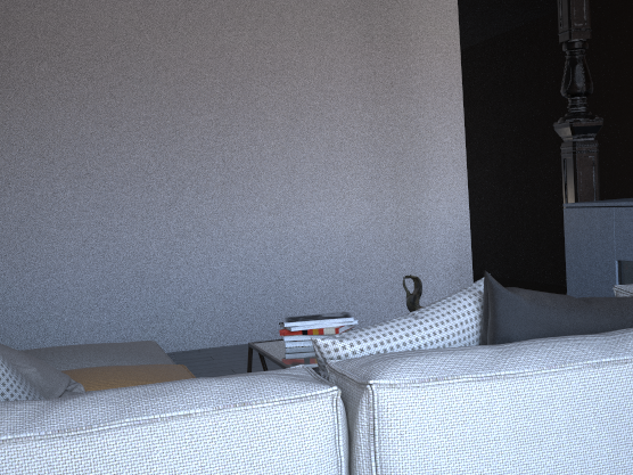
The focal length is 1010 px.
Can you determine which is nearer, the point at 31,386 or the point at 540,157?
the point at 31,386

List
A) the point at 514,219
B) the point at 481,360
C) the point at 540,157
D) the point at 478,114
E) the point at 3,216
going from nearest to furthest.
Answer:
the point at 481,360, the point at 3,216, the point at 540,157, the point at 514,219, the point at 478,114

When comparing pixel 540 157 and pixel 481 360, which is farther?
pixel 540 157

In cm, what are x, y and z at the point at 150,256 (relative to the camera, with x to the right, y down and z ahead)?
(-110, 13, 674)

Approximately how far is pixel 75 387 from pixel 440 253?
4555 millimetres

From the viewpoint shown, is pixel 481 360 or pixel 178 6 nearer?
pixel 481 360

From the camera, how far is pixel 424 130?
7210 mm

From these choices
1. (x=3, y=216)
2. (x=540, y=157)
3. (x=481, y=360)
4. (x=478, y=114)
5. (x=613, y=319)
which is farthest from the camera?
(x=478, y=114)

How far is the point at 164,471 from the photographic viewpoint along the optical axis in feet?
5.21

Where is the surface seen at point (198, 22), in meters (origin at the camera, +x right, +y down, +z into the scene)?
(-0.77, -1.40, 6.80)

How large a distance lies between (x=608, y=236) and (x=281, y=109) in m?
2.86

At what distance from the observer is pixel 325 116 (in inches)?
277

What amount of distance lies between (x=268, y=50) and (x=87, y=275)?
75.6 inches

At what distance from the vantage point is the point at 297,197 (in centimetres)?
699

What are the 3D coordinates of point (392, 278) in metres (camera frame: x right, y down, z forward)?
(0.54, 0.29, 7.17)

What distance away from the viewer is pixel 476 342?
2152mm

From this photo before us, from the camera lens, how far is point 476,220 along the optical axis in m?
10.9

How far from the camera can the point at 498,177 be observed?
10325 mm

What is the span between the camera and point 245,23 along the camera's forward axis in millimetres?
6875

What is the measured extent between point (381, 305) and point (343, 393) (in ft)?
17.6

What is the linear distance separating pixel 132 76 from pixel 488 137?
480cm

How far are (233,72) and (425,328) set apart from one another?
16.5 ft

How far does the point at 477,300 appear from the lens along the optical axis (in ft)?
7.11
